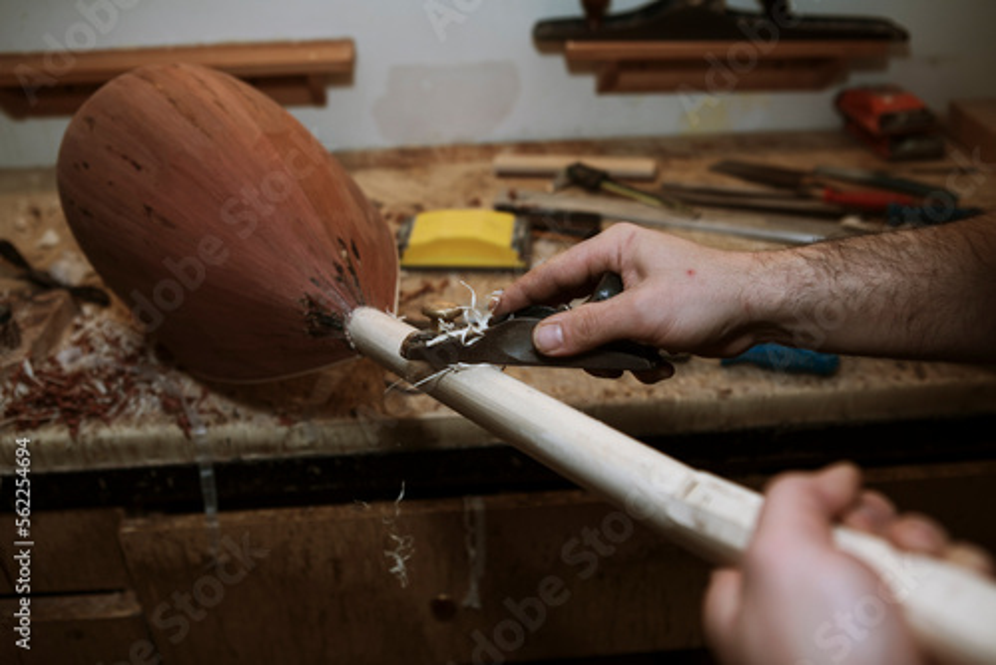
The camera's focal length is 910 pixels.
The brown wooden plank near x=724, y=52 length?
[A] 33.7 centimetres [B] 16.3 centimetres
A
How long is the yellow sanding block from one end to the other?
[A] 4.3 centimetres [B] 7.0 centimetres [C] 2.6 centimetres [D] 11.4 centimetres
D
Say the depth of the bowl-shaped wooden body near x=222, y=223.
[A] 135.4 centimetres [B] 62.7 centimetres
B
